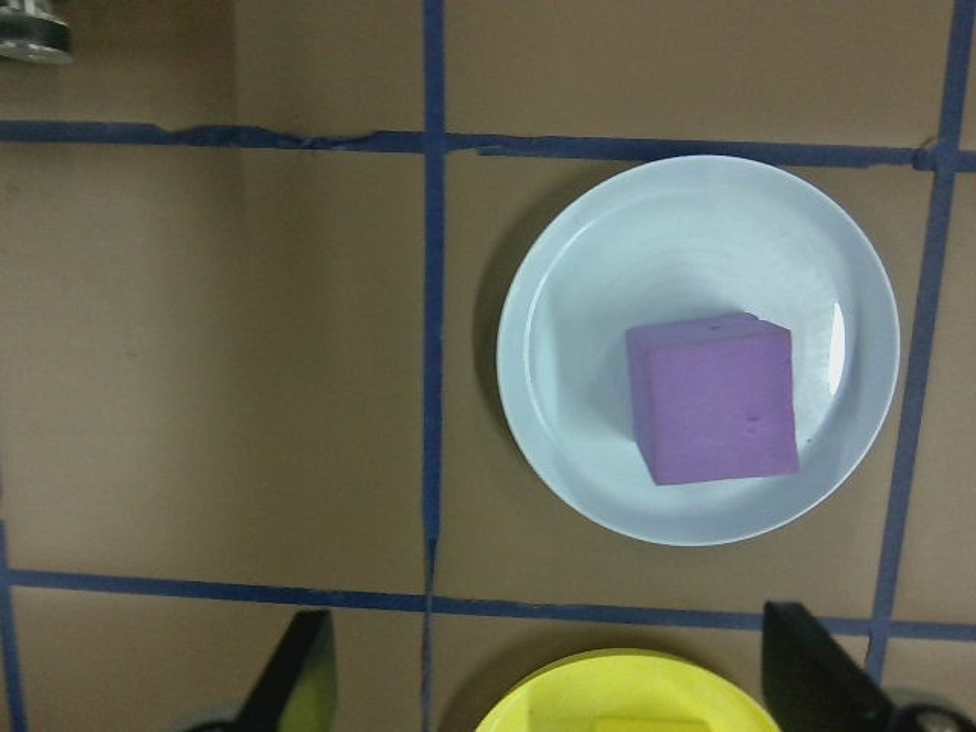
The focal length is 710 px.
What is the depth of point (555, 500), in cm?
41.5
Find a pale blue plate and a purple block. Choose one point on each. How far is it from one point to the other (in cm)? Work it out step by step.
Pale blue plate: pixel (610, 288), depth ≈ 38.2 cm
Purple block: pixel (711, 398), depth ≈ 33.4 cm
Offset across the image ≈ 7.0 cm
Depth offset = 38.2 − 33.4 = 4.8 cm
Total distance = √(offset across the image² + depth offset²) = √(7.0² + 4.8²) = 8.5 cm
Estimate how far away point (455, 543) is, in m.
0.424
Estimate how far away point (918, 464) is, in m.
0.398
